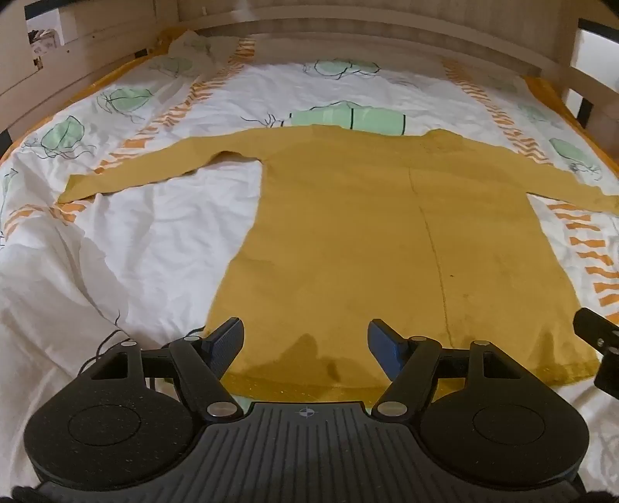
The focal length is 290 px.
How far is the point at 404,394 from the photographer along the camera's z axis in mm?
67

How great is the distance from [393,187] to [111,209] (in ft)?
1.24

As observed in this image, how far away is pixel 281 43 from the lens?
0.90 meters

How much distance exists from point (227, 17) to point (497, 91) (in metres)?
1.13

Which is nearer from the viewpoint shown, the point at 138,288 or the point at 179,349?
the point at 179,349

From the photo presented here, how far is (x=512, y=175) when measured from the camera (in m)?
0.37

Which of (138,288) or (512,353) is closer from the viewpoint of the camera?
(512,353)

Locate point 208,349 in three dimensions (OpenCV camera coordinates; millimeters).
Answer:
(-37, 34, 101)

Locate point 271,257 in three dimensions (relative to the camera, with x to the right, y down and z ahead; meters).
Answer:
(-0.033, -0.001, 0.267)

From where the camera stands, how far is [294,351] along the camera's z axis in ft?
0.68

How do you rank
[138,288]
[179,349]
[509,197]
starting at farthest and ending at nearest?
[509,197], [138,288], [179,349]

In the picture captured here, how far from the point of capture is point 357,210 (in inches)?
12.21

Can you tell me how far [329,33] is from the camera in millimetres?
920

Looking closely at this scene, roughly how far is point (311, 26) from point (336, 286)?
122.3 cm

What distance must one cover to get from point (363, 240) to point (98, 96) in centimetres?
77.1

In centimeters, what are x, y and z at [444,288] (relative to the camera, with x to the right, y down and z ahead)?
(12.2, 2.6, 23.4)

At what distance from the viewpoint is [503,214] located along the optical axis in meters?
0.30

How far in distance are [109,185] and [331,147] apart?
35.6 cm

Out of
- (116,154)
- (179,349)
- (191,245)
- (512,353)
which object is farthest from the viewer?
(116,154)

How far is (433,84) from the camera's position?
2.203 feet

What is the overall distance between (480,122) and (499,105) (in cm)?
24.2

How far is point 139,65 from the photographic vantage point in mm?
678
